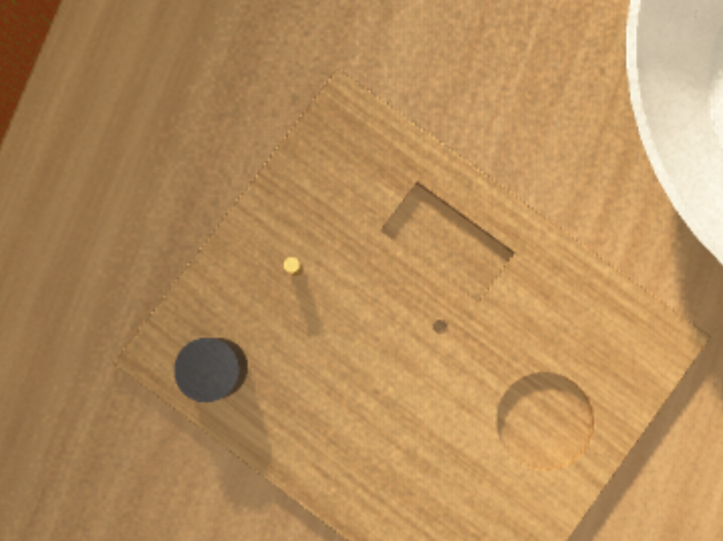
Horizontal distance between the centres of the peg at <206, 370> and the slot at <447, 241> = 10.5 cm
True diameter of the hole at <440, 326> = 0.6 cm
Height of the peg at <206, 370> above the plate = 2.5 cm
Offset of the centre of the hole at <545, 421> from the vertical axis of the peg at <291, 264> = 11.7 cm
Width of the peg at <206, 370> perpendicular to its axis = 2.4 cm
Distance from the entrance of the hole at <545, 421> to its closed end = 0.6 cm
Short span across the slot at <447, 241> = 2.5 cm
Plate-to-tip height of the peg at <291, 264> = 1.9 cm
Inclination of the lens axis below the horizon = 85°
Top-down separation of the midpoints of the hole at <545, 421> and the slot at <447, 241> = 8.1 cm
